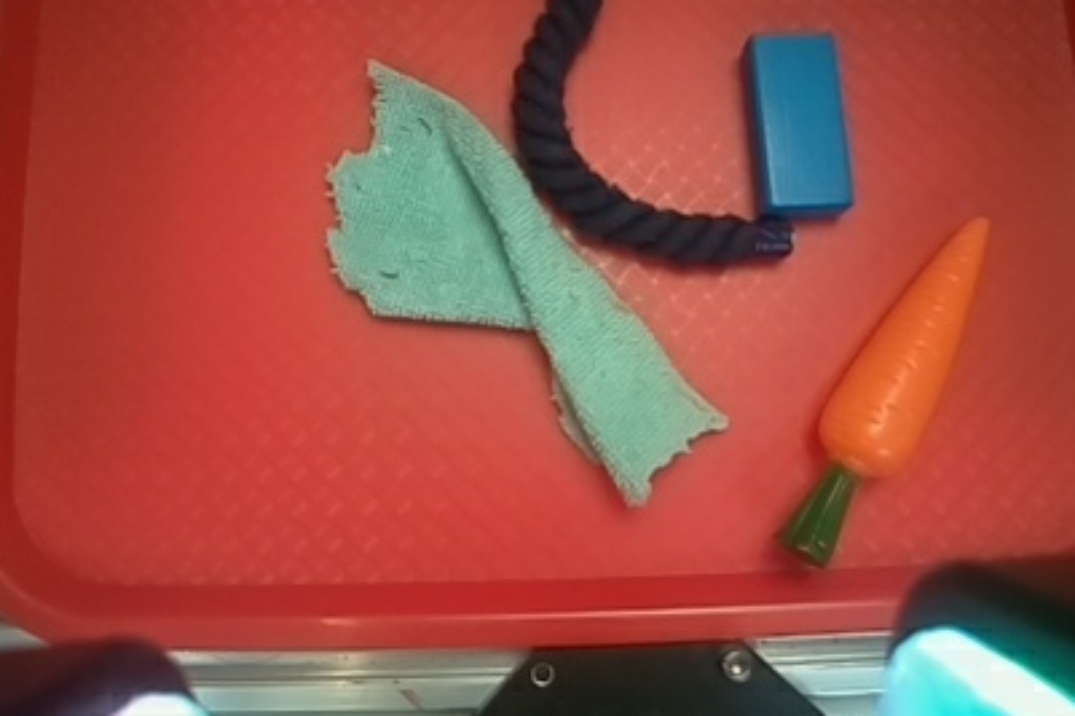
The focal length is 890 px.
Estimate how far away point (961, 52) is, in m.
0.309
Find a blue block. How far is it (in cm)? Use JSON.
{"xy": [800, 122], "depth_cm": 29.1}
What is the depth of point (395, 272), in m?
0.293
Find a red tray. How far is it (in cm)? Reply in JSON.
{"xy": [178, 492], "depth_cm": 28.6}
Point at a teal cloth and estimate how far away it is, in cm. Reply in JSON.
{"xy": [502, 261], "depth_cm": 29.3}
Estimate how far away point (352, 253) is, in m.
0.294
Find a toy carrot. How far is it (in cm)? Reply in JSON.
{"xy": [902, 376], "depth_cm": 28.2}
